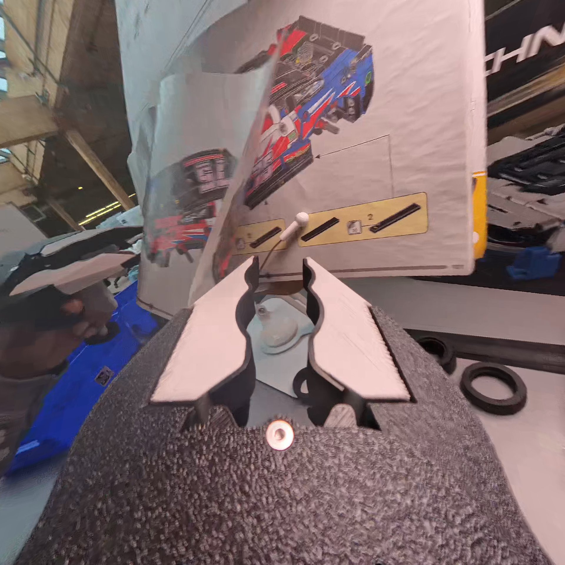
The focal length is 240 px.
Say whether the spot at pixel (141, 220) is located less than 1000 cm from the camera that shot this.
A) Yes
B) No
A)
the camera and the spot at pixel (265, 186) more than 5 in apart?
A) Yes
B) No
A)
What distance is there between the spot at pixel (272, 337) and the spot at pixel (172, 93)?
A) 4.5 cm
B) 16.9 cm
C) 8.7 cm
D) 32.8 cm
D)
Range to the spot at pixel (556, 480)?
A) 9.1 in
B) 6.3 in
B)
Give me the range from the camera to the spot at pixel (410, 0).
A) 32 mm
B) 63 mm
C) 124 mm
C)
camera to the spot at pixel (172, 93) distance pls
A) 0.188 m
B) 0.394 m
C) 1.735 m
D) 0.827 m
A)
